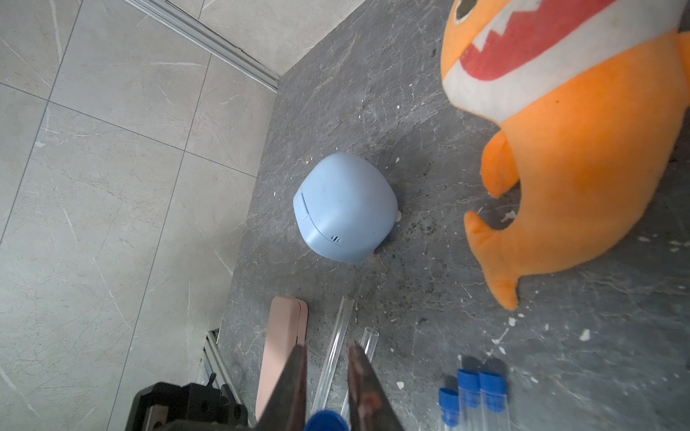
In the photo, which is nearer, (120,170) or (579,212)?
(579,212)

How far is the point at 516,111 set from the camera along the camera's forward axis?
6.14 inches

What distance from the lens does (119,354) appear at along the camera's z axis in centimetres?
54.5

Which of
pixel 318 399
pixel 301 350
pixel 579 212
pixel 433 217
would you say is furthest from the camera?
pixel 433 217

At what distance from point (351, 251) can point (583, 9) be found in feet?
0.680

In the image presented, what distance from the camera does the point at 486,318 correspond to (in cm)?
19.9

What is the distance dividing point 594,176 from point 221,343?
0.709m

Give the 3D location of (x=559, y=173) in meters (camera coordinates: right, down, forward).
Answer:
(0.114, -0.021, 0.140)

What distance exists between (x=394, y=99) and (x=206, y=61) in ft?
1.947

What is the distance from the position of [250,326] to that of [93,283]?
1.204 ft

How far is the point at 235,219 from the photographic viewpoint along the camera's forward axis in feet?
2.299

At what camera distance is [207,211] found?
655mm

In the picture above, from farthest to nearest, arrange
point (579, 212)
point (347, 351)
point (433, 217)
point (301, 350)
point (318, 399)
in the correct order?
point (347, 351) > point (433, 217) > point (579, 212) > point (301, 350) > point (318, 399)

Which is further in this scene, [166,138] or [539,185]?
[166,138]

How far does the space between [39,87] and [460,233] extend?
2.601 feet

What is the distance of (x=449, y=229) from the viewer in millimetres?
235

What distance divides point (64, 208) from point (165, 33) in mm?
444

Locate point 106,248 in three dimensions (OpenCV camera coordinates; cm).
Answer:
(-54.0, 7.0, 52.6)

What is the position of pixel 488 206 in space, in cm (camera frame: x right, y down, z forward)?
(11.9, -0.7, 21.4)

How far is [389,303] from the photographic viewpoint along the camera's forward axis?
26.6 cm

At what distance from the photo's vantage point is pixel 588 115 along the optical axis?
0.129 metres

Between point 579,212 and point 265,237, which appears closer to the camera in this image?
point 579,212

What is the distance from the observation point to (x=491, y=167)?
0.192 meters
